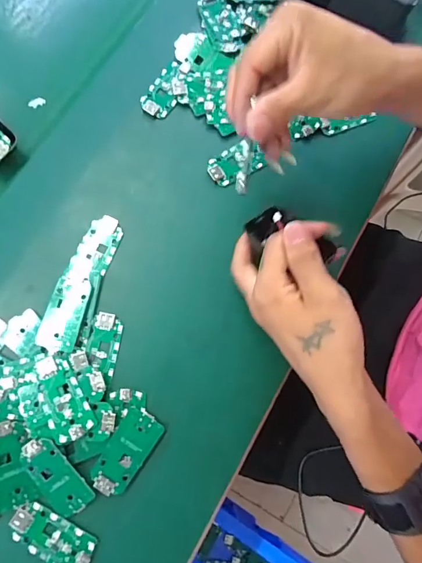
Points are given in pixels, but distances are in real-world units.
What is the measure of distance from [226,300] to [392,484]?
0.19 metres

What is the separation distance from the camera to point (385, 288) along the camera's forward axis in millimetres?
526

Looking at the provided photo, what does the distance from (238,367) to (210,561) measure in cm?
48.0

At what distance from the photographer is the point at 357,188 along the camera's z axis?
0.41 m

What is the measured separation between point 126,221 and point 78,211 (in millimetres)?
43

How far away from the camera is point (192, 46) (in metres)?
0.39

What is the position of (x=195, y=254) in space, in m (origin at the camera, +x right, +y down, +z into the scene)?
(-0.014, -0.025, 0.370)

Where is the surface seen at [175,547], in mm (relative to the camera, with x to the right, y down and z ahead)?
(-28, 208, 314)

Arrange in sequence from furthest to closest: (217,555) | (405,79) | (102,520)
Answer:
(217,555) > (102,520) > (405,79)

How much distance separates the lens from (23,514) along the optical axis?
0.988ft

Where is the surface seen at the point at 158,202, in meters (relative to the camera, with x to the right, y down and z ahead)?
(-0.048, -0.073, 0.369)

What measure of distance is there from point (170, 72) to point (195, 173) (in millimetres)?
107

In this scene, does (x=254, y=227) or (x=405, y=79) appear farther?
(x=254, y=227)

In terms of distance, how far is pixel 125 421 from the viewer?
0.32m

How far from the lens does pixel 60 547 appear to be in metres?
0.30

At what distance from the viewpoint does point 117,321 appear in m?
0.34

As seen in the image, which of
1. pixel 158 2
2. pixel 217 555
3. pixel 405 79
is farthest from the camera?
pixel 217 555

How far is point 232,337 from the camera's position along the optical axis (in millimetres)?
355

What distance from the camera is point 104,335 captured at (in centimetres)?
33.5

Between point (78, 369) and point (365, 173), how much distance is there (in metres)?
0.33

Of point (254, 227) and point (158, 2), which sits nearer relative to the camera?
point (254, 227)

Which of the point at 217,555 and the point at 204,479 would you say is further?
the point at 217,555

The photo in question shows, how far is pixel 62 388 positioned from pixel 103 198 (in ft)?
0.55
